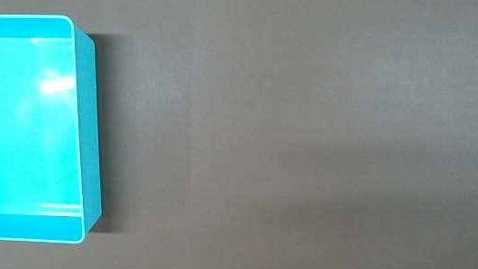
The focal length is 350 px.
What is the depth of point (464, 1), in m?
0.538
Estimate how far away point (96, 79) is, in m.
0.576
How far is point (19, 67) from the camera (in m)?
0.580
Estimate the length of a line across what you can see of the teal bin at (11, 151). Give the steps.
Actual size ≈ 32.6 cm
Opposite edges: (12, 15), (12, 239)
Apparent size = 239 - 15 = 224 px
